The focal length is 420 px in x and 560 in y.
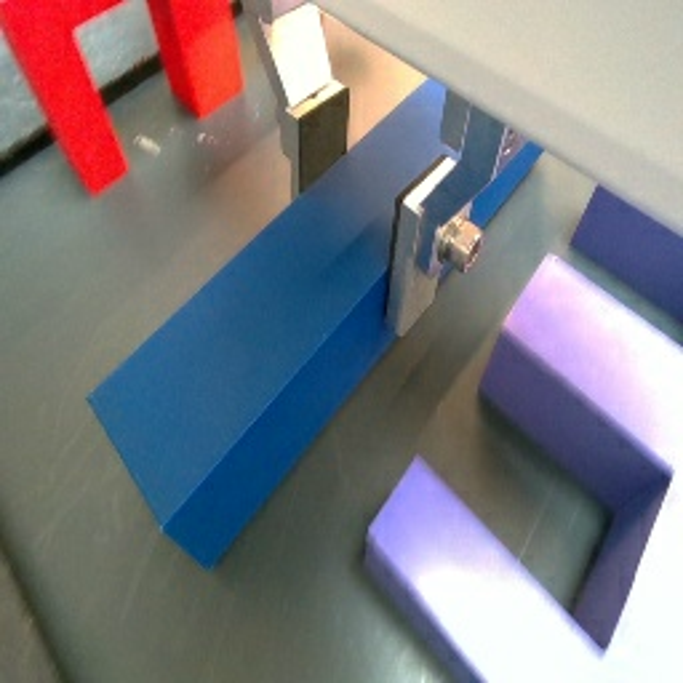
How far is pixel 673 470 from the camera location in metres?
0.11

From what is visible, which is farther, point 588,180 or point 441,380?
point 588,180

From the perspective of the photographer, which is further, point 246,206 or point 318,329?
point 246,206

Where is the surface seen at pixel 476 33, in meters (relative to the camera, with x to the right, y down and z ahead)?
(0.021, -0.034, 0.061)

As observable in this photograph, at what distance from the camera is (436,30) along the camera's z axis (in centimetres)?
6.5

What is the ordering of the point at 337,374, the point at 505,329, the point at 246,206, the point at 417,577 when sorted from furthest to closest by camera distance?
1. the point at 246,206
2. the point at 337,374
3. the point at 505,329
4. the point at 417,577

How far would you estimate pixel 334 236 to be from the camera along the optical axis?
0.485 ft

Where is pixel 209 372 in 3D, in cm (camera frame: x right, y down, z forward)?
(-3.7, 0.6, 12.5)

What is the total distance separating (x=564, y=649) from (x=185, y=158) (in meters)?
0.21

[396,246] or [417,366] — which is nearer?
[396,246]

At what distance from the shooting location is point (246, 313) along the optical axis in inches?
5.27

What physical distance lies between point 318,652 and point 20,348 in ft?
0.48

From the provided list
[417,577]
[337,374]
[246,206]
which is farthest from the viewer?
[246,206]

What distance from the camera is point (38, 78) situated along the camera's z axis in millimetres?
166

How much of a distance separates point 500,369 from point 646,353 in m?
0.04

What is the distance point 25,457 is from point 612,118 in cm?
18.0

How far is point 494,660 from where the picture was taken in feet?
0.30

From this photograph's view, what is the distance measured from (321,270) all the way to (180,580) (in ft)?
0.28

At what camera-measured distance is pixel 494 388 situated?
14.6cm

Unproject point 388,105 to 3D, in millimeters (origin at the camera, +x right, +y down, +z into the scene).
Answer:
(30, -98, 227)

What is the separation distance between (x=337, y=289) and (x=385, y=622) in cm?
7.8

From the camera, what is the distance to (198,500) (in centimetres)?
11.4

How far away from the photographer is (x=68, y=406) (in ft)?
0.51
